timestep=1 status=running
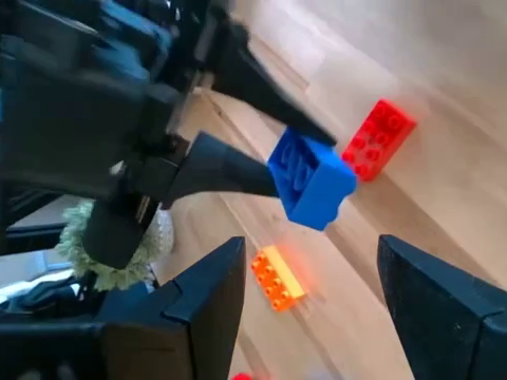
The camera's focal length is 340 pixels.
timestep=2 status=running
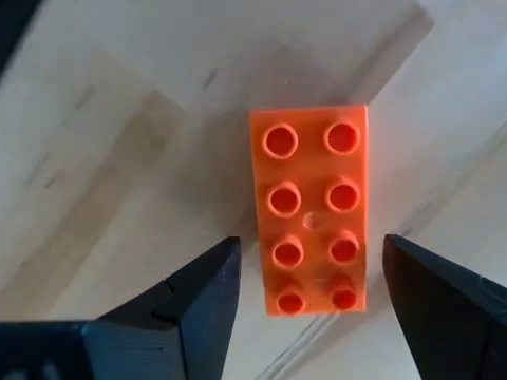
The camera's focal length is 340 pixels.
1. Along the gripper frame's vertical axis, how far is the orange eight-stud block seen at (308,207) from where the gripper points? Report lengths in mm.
You need 17 millimetres up.
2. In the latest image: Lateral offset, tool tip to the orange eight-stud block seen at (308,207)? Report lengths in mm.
Approximately 4 millimetres to the left.
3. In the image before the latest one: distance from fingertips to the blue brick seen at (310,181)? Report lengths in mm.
48 millimetres in a straight line.
